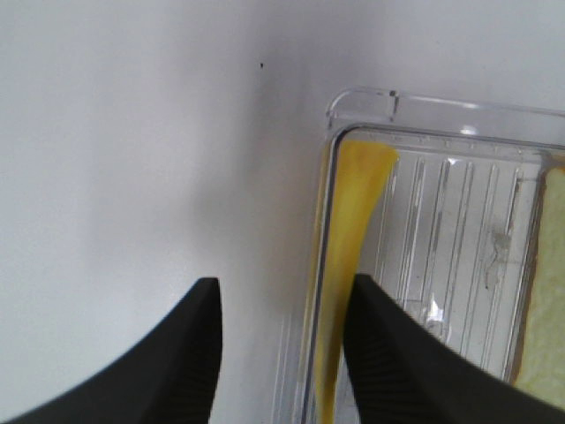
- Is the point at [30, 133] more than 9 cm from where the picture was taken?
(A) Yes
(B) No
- A
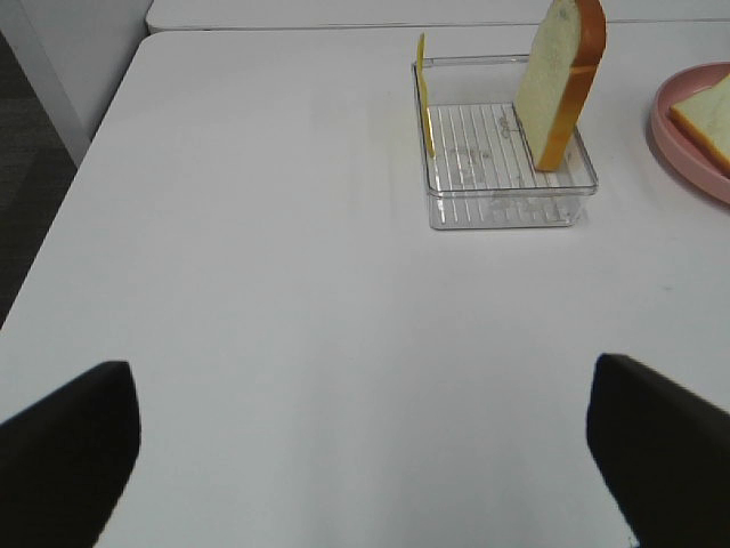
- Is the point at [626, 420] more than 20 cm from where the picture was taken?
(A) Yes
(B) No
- B
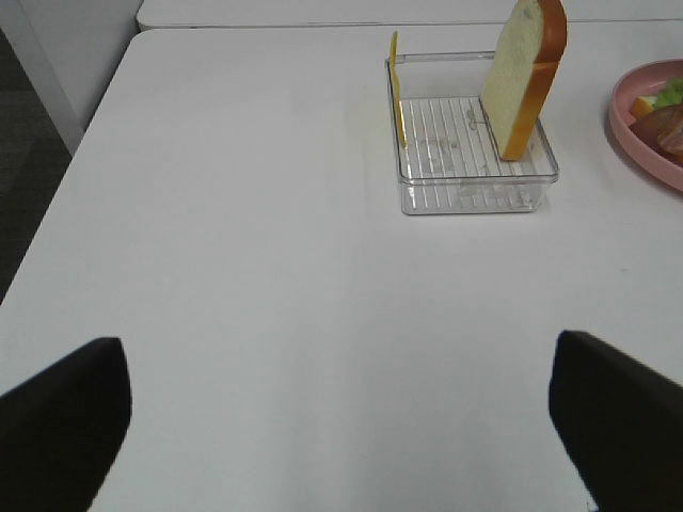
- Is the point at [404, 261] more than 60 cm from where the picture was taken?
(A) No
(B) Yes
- A
